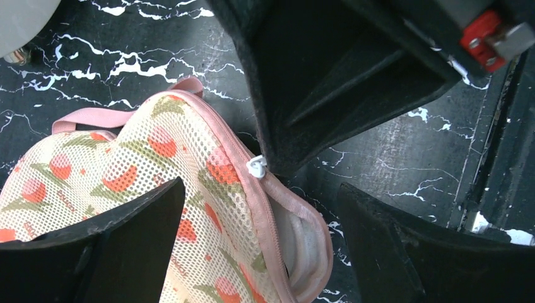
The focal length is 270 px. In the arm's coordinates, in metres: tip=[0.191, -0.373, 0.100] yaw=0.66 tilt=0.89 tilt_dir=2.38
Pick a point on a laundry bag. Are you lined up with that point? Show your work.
Laundry bag: at (251, 255)
Where the gripper would land if it went straight down: (258, 188)
Offset right in the image: about 0.001 m
Offset up in the image: about -0.028 m
Image right, in the arm's axes = (cos(yaw), sin(yaw)) = (cos(0.66), sin(0.66)) = (0.790, 0.613)
Image up, in the arm's axes = (-sin(yaw), cos(yaw)) = (-0.613, 0.790)
Move = offset right * image right + offset up * image up = 0.001 * (0.790, 0.613) + (-0.028) * (-0.613, 0.790) = (0.018, -0.022) m
Target = tip + move = (0.191, -0.373) + (0.018, -0.022) = (0.209, -0.395) m
Distance to move = sqrt(0.018^2 + (-0.022)^2) = 0.028 m
Lined up (within 0.02 m)? 0.028 >= 0.02, so no
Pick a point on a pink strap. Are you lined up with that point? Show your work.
Pink strap: at (103, 118)
Where the gripper would land if it went straight down: (258, 188)
Offset right in the image: about -0.174 m
Offset up in the image: about 0.054 m
Image right, in the arm's axes = (cos(yaw), sin(yaw)) = (cos(0.66), sin(0.66)) = (0.790, 0.613)
Image up, in the arm's axes = (-sin(yaw), cos(yaw)) = (-0.613, 0.790)
Move = offset right * image right + offset up * image up = -0.174 * (0.790, 0.613) + 0.054 * (-0.613, 0.790) = (-0.171, -0.064) m
Target = tip + move = (0.191, -0.373) + (-0.171, -0.064) = (0.020, -0.437) m
Distance to move = sqrt((-0.171)^2 + (-0.064)^2) = 0.183 m
Lined up (within 0.02 m)? 0.183 >= 0.02, so no
